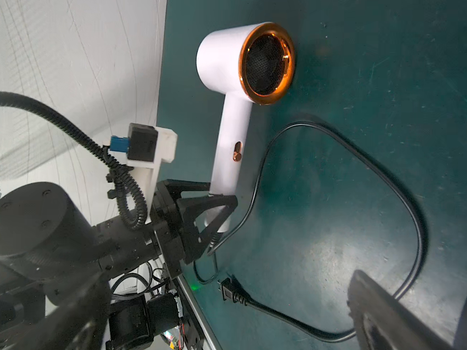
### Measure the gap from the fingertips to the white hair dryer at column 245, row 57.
The gap is 190 mm.

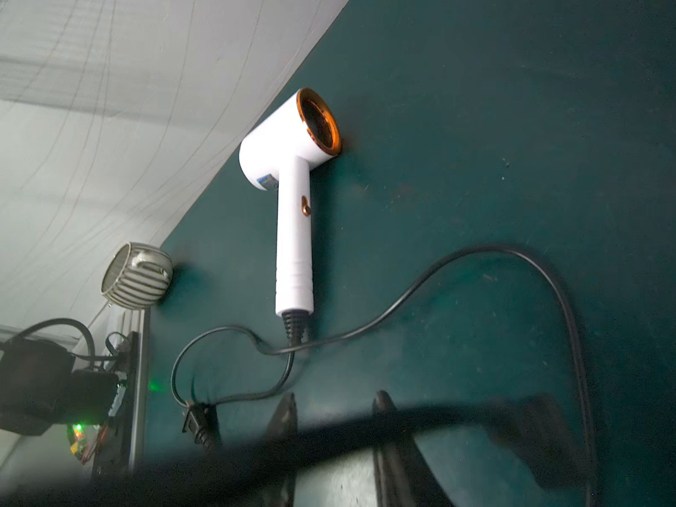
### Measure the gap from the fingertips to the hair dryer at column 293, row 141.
The gap is 275 mm.

